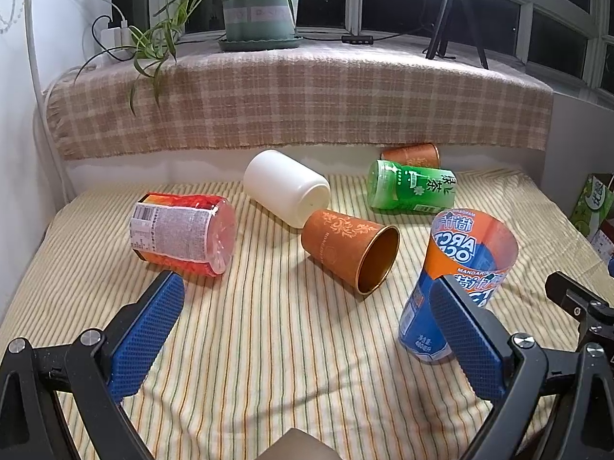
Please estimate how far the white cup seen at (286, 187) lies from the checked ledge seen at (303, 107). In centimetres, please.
~13.4 centimetres
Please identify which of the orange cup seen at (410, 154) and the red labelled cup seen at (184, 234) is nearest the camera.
the red labelled cup
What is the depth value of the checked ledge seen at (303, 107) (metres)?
~0.412 metres
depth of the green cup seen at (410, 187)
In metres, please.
~0.372 metres
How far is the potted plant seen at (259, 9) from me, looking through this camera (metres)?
~0.413 metres
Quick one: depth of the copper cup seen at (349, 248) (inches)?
~10.5 inches
